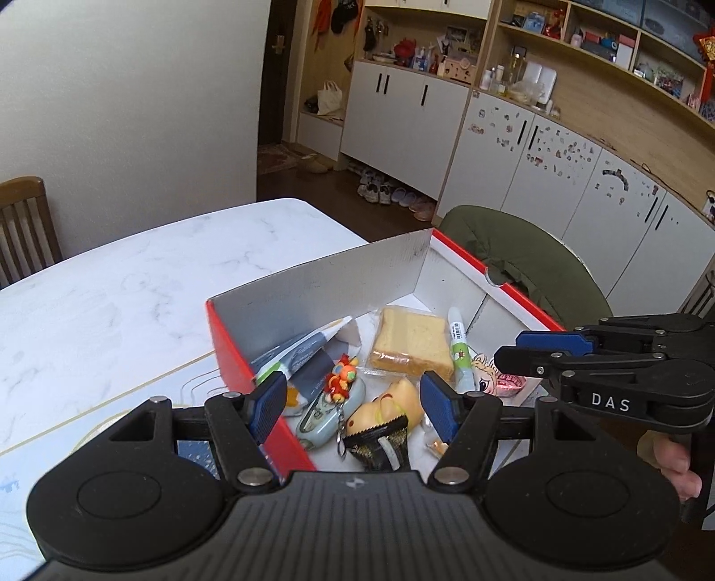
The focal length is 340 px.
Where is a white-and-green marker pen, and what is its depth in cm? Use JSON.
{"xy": [458, 344], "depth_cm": 34.4}
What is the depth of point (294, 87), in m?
2.533
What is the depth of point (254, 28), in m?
0.869
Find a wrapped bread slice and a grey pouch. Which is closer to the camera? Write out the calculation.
Wrapped bread slice: pixel (411, 342), depth ≈ 32.9 cm
Grey pouch: pixel (326, 414), depth ≈ 27.4 cm
Comparison: 27.4 < 32.9
Closer to the camera: grey pouch
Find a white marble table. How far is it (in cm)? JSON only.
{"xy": [134, 291], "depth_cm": 37.8}
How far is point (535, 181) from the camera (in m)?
1.538
